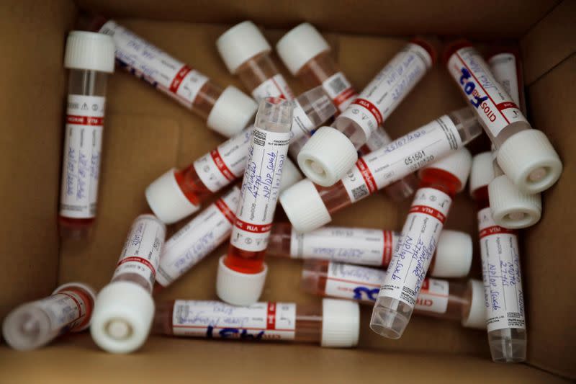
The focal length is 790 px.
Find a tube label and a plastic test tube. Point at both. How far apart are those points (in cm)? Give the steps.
Tube label: pixel (234, 320), depth ≈ 35.8 cm
Plastic test tube: pixel (499, 272), depth ≈ 35.2 cm
Difference in the image plane ≈ 12.1 cm
Depth difference = 35.8 - 35.2 = 0.6 cm
Total distance = √(difference in the image plane² + depth difference²) = √(12.1² + 0.6²) = 12.1 cm
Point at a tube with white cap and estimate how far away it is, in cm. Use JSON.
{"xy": [262, 322], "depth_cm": 35.9}
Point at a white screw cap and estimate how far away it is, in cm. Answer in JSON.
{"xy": [122, 317], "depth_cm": 30.2}
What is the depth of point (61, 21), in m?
0.357
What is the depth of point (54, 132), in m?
0.358
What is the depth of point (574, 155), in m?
0.331
